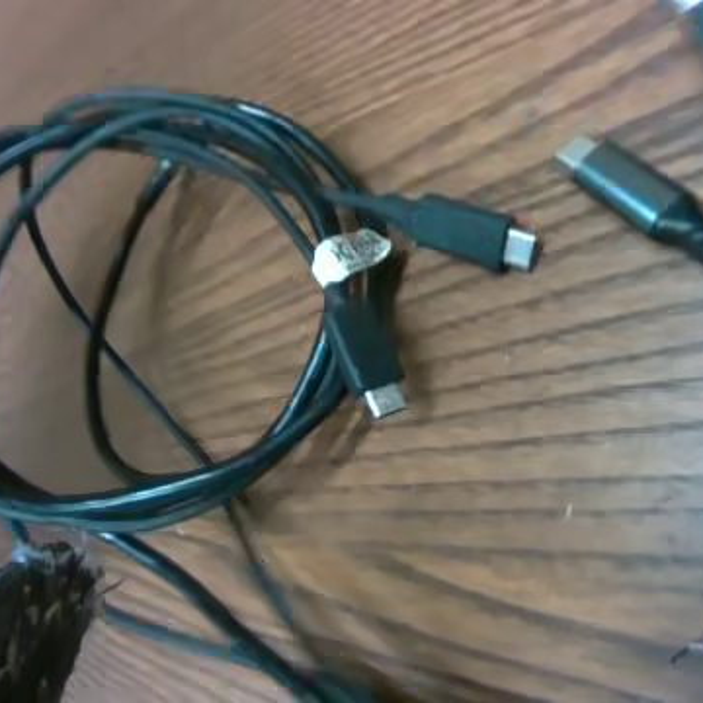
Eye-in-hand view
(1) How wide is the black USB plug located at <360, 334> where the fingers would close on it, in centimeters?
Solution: 1.3 cm
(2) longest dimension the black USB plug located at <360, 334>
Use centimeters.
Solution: 2.7 cm
